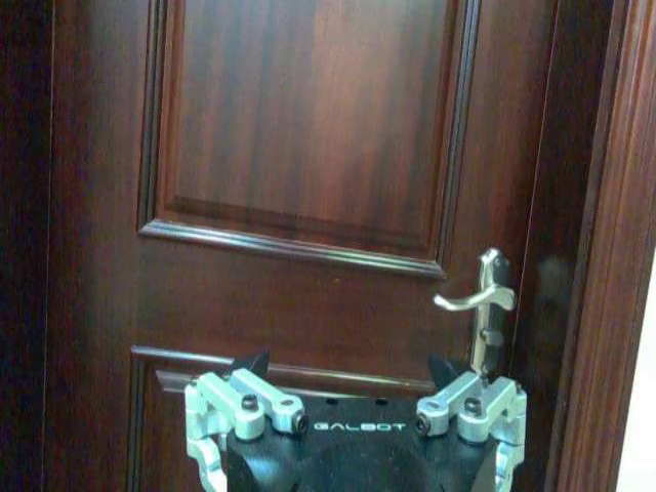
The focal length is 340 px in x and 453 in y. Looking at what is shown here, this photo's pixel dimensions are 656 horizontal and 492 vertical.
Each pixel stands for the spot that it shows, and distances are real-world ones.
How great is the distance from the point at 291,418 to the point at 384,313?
36.8 centimetres

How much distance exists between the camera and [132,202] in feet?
1.462

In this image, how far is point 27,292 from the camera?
1.349 feet

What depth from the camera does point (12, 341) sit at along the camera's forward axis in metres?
0.398

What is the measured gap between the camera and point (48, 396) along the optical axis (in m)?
0.451

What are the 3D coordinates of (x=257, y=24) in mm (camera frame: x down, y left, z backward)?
(-226, 103, -445)

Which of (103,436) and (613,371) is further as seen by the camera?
(103,436)

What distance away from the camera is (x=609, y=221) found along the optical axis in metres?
0.383

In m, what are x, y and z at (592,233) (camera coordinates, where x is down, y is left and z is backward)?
(-0.013, -0.304, -0.390)

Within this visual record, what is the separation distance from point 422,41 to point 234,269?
1.159 ft

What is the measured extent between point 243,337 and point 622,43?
1.757ft

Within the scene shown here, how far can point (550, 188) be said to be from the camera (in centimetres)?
44.8

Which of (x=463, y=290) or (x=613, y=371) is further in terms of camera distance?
(x=463, y=290)

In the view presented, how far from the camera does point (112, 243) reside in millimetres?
446

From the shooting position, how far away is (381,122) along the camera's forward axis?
0.465 meters

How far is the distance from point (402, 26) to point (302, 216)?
24.0cm

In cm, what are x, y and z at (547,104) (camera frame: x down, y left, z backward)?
(-15.1, -29.8, -46.3)

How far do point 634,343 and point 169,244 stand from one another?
1.909ft

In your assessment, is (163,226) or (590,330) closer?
(590,330)

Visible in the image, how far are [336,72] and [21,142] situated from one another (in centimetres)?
38.6

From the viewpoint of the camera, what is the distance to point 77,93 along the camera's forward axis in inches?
16.86
